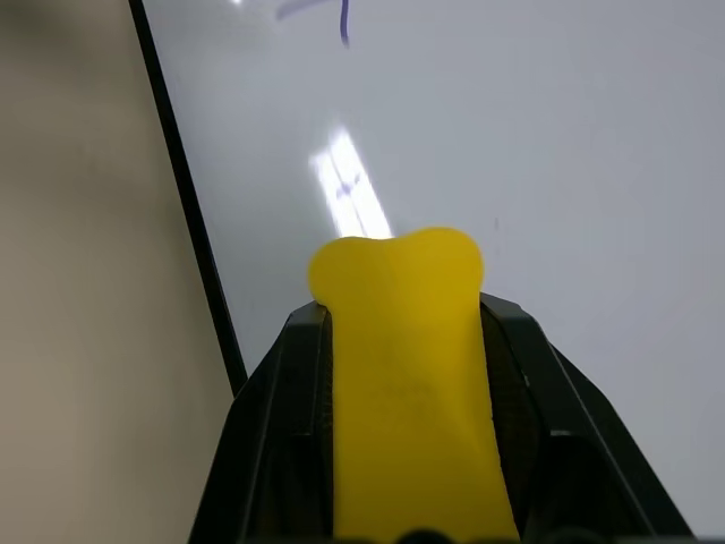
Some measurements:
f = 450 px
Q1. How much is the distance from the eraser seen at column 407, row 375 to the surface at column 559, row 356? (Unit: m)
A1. 0.026 m.

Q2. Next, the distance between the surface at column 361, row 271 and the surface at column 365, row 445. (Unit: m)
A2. 0.033 m.

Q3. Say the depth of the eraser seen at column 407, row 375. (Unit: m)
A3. 0.082 m.

